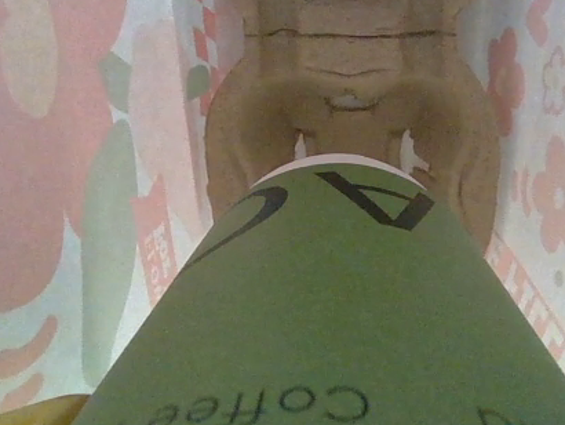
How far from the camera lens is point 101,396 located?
0.065 m

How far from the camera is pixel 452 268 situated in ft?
0.248

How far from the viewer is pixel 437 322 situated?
0.062 m

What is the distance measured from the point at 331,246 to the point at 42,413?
0.051m

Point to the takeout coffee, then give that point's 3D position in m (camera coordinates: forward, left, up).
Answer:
[342, 369], at (0.054, -0.006, -0.016)

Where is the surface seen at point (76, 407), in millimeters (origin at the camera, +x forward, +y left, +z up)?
(85, 32, -30)

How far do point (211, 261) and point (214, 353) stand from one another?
0.079ft

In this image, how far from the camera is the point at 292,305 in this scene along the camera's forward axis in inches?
2.57

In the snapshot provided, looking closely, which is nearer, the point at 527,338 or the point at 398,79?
the point at 527,338

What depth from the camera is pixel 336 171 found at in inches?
4.06

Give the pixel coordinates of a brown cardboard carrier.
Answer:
(349, 93)

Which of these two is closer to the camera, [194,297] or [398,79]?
[194,297]

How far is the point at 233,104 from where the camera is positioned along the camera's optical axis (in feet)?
0.620

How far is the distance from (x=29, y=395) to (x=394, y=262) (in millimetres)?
81

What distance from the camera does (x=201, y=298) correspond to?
0.073 metres

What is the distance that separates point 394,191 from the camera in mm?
97

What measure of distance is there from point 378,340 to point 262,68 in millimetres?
143

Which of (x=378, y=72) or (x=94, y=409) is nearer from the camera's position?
(x=94, y=409)

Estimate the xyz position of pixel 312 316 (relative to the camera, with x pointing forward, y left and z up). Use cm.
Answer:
(6.3, -0.4, -1.2)
